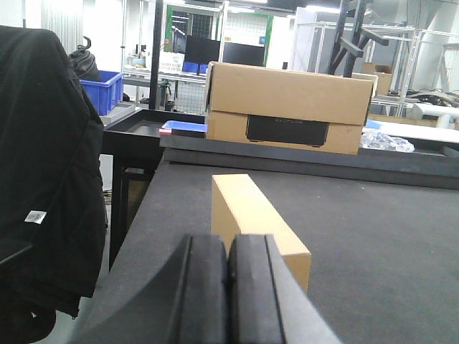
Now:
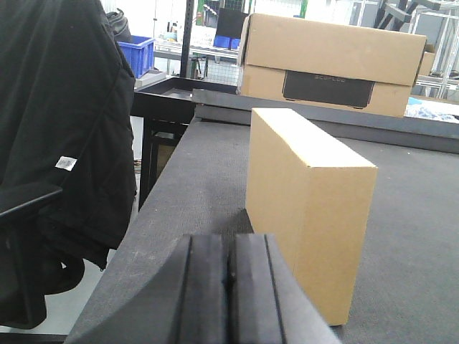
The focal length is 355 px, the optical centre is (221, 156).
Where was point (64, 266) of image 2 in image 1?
[34, 315]
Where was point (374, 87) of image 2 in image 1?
[329, 127]
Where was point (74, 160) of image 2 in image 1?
[44, 213]
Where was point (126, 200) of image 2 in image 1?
[97, 247]
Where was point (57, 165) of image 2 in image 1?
[26, 219]
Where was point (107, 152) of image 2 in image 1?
[76, 202]
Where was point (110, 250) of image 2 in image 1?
[82, 298]
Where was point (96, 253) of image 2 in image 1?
[67, 302]
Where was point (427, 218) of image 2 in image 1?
[375, 261]
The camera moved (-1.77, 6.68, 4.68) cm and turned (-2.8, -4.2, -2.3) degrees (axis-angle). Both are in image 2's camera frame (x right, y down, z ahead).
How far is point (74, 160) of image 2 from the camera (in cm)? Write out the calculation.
Same point in image 1: (44, 213)
Lens distortion: small
With the camera's turn undone = (44, 213) rotated by (2.8, 4.2, 2.3) degrees = (75, 187)
Disparity in y = 187 - 160 = 27 px
Pixels from centre = 187 - 156 = 31 px
Depth = (focal length * move down - pixels from centre * move ahead) / disparity = (355 * 6.68 - 31 * 4.68) / 27 = (2371.4 - 145.08) / 27 = 2226.32 / 27 = 82.5 cm
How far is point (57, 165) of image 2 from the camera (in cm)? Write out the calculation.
Same point in image 1: (26, 219)
Lens distortion: small
With the camera's turn undone = (26, 219) rotated by (2.8, 4.2, 2.3) degrees = (58, 192)
Disparity in y = 192 - 165 = 27 px
Pixels from centre = 192 - 156 = 36 px
Depth = (focal length * move down - pixels from centre * move ahead) / disparity = (355 * 6.68 - 36 * 4.68) / 27 = (2371.4 - 168.48) / 27 = 2202.92 / 27 = 81.6 cm
